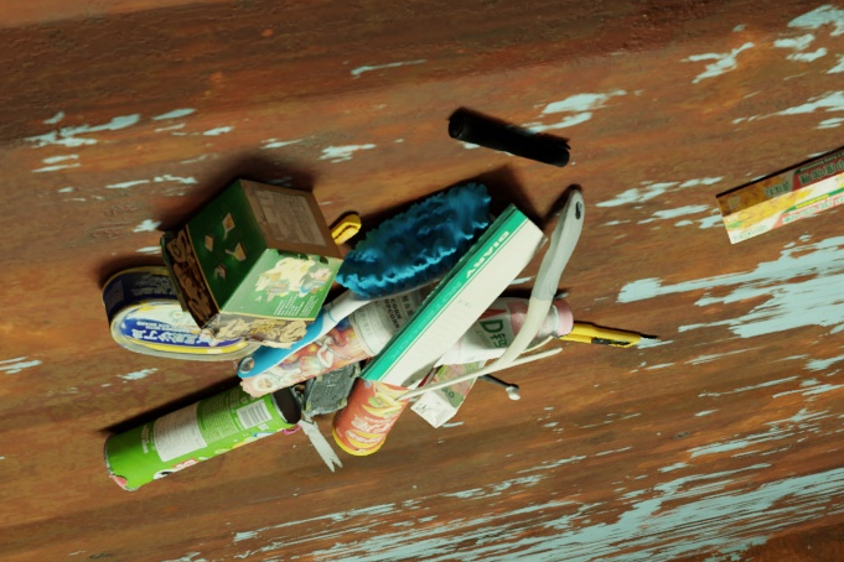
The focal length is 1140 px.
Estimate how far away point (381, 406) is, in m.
1.33
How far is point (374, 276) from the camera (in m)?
1.05
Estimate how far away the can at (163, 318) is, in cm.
105.3
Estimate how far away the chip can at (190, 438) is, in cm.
133.3
